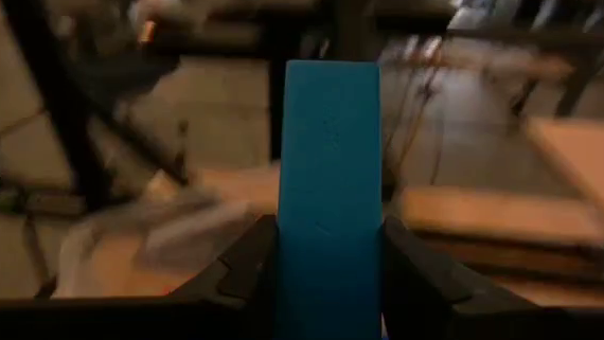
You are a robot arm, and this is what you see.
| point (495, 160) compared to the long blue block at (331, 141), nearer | the long blue block at (331, 141) |
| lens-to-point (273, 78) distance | 774 mm |
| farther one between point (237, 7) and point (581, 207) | point (237, 7) |
